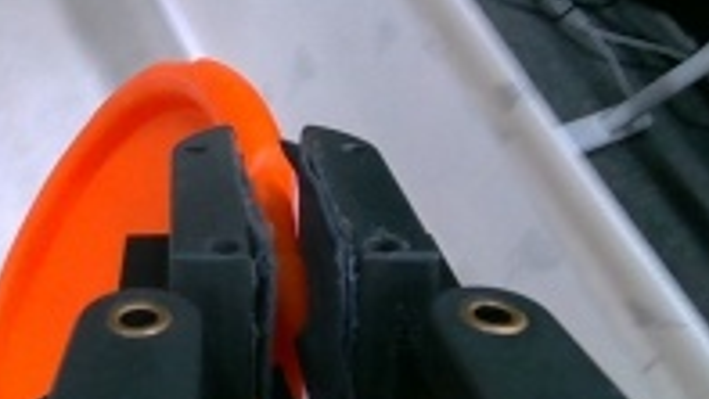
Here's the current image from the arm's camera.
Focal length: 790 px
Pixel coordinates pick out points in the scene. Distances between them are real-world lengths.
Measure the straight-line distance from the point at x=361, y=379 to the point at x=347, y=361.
My estimate is 2 mm.
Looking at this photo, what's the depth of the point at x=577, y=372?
It's about 70 mm away.
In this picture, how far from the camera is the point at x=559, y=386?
It's about 67 mm away.
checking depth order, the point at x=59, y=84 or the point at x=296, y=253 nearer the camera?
The point at x=296, y=253 is closer to the camera.
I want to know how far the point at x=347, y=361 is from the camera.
About 83 mm from the camera.
